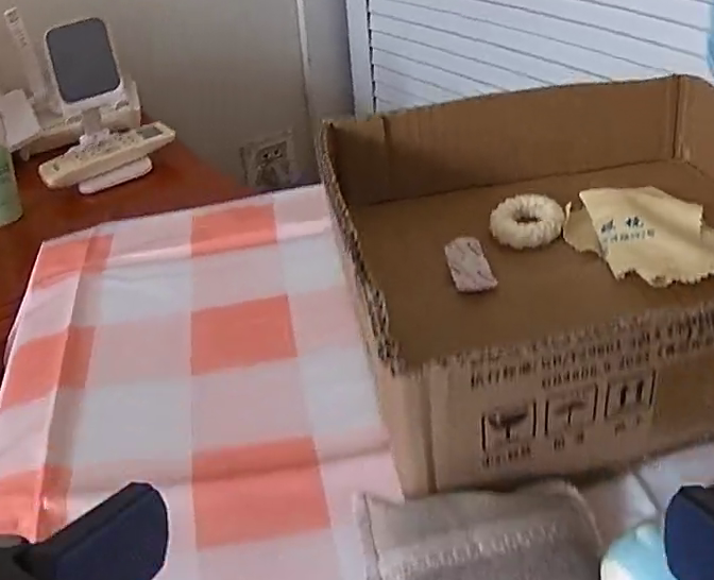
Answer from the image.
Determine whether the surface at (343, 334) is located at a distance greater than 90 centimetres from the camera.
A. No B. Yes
A
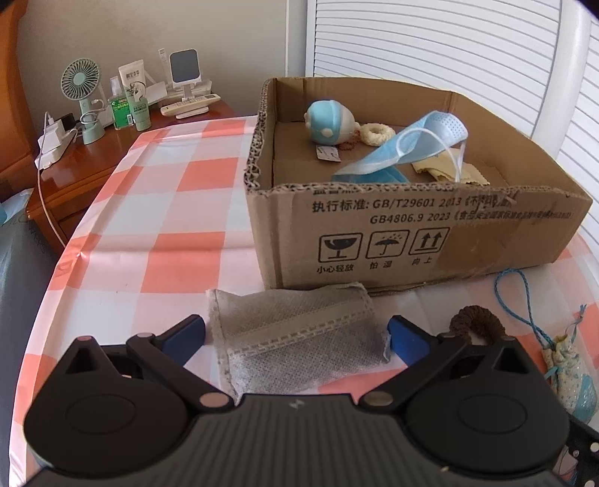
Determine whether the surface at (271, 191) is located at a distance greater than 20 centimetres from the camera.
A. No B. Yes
A
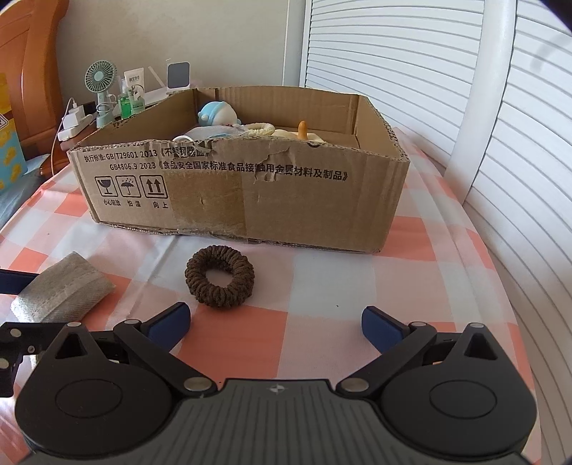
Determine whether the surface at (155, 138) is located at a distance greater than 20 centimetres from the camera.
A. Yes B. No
A
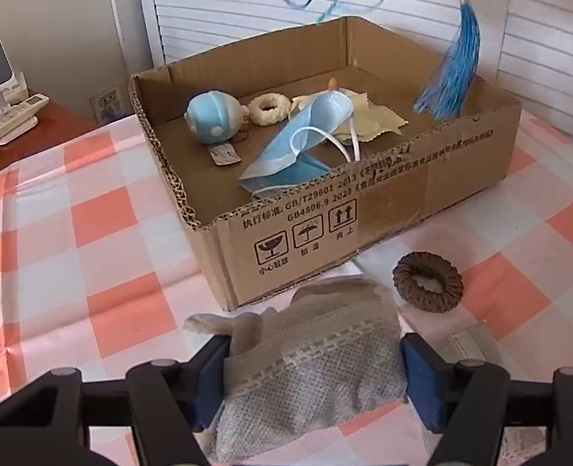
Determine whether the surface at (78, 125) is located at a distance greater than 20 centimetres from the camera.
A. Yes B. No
A
